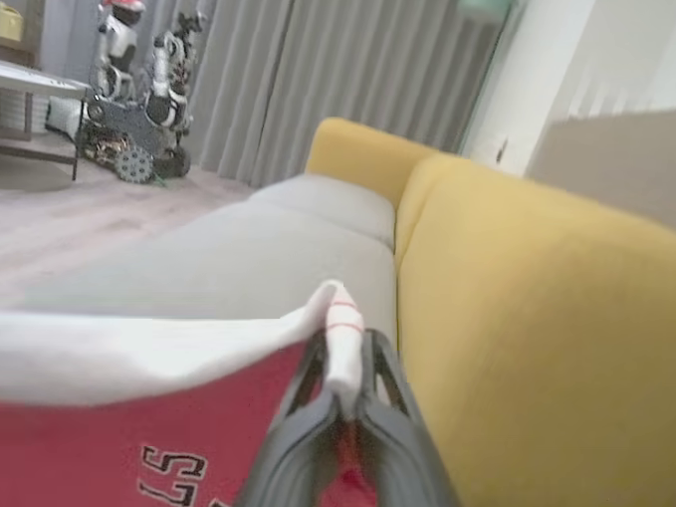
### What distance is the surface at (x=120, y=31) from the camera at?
around 133.7 in

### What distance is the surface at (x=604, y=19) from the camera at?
around 63.9 in

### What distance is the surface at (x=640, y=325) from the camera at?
around 19.0 in

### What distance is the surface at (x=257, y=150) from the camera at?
around 149.3 in

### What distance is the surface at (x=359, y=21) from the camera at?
around 138.8 in

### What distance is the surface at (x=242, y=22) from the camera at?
around 142.5 in

